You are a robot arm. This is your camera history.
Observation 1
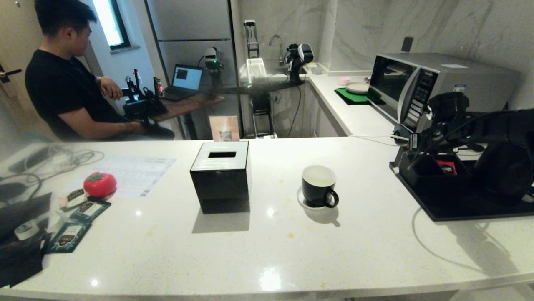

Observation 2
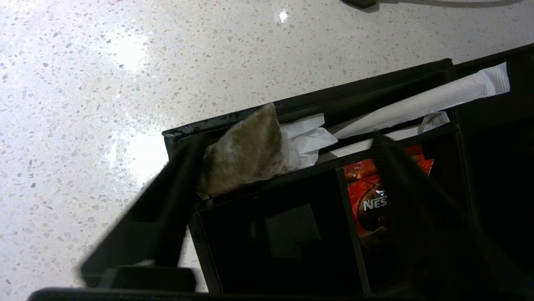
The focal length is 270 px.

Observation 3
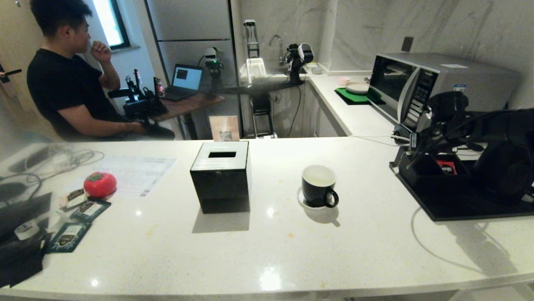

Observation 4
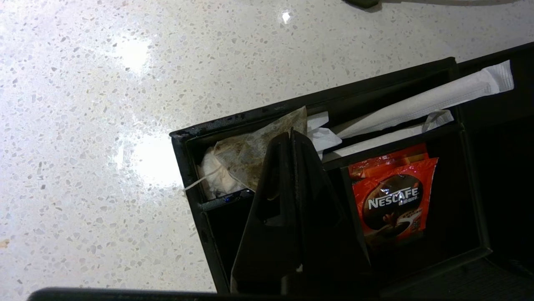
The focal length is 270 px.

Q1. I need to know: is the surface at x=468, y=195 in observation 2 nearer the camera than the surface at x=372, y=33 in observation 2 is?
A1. Yes.

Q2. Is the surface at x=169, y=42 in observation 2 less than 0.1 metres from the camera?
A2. No.

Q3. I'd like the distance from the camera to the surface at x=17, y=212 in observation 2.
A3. The surface at x=17, y=212 in observation 2 is at a depth of 0.193 metres.

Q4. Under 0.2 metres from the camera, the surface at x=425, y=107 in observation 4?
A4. Yes.

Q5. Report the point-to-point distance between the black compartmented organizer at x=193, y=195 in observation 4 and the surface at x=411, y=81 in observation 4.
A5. The distance of the black compartmented organizer at x=193, y=195 in observation 4 from the surface at x=411, y=81 in observation 4 is about 0.131 metres.

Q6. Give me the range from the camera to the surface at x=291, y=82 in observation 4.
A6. Along the camera's viewing axis, the surface at x=291, y=82 in observation 4 is 0.238 metres out.

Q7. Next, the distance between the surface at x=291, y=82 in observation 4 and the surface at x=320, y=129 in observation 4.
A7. distance from the surface at x=291, y=82 in observation 4 to the surface at x=320, y=129 in observation 4 is roughly 0.101 metres

